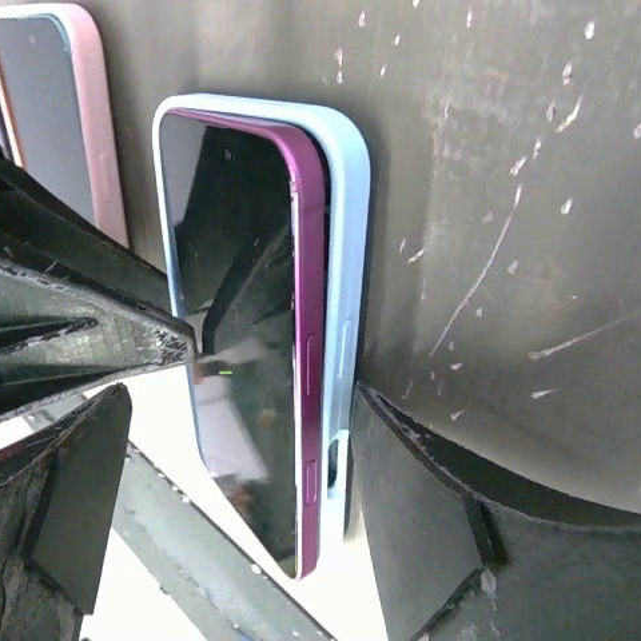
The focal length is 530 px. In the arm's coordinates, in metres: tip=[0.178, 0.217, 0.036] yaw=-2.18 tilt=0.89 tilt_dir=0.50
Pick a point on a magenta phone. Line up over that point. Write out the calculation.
Magenta phone: at (242, 187)
Spot straight below the gripper: (256, 386)
Offset right in the image ≈ -0.005 m
Offset up in the image ≈ 0.058 m
Image right, in the arm's axes = (cos(yaw), sin(yaw)) = (cos(-2.18), sin(-2.18)) = (-0.572, -0.820)
Image up, in the arm's axes = (-sin(yaw), cos(yaw)) = (0.820, -0.572)
Move = offset right * image right + offset up * image up = -0.005 * (-0.572, -0.820) + 0.058 * (0.820, -0.572) = (0.050, -0.029) m
New position = tip + move = (0.178, 0.217) + (0.050, -0.029) = (0.228, 0.188) m
Length of the move = sqrt(0.050^2 + (-0.029)^2) = 0.058 m
Lined up to begin with (within 0.02 m)? 0.058 >= 0.02, so no
